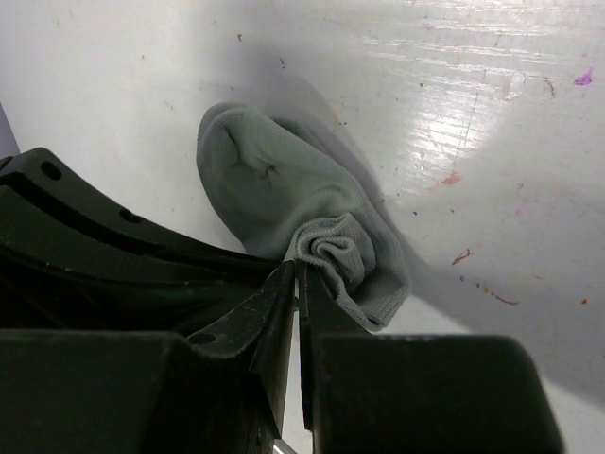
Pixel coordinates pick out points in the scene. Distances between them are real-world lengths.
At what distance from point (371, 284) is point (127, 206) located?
257mm

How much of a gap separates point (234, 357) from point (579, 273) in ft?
0.319

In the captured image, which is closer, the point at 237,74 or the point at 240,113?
the point at 240,113

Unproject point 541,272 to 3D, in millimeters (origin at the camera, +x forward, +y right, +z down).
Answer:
(109, 69, 14)

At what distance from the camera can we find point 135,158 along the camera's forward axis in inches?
10.62

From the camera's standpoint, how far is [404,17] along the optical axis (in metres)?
0.107

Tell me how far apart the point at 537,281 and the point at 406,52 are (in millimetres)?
79

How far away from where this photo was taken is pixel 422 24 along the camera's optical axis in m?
0.104

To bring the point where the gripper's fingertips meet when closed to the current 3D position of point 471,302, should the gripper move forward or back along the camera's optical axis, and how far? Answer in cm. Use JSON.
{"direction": "back", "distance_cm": 2.0}

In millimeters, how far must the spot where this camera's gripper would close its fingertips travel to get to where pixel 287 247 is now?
17

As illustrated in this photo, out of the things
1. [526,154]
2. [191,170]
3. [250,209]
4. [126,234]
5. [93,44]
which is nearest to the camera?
[526,154]

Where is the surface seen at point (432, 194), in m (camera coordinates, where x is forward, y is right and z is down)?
(0.123, 0.041, -0.010)

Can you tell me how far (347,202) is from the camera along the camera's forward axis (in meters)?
0.140

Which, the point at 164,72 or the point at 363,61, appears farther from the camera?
the point at 164,72

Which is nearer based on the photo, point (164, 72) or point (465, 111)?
point (465, 111)

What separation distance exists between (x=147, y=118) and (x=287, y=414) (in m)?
0.223

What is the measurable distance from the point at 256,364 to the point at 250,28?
0.426ft

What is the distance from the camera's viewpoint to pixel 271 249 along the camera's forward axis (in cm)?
17.2

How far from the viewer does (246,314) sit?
92 millimetres

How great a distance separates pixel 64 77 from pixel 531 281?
358mm

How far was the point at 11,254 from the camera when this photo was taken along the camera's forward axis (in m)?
0.111

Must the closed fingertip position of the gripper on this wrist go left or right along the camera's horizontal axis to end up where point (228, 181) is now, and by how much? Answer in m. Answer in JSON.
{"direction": "left", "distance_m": 0.030}

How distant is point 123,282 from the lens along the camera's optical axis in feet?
0.435

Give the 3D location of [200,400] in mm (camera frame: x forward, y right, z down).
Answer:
(49, -15, 23)

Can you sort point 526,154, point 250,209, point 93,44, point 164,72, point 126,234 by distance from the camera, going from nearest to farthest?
point 526,154 < point 126,234 < point 250,209 < point 164,72 < point 93,44

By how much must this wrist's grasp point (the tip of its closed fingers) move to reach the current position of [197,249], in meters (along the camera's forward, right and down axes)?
(0.010, -0.043, -0.008)

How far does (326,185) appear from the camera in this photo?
0.473 feet
